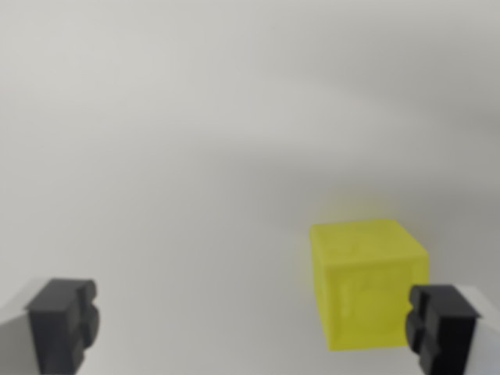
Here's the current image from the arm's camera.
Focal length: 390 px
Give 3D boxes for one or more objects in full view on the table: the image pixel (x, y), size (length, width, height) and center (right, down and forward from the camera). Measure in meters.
yellow cube: [365, 272], [0.058, 0.057, 0.048], [0.067, 0.054, 0.235] m

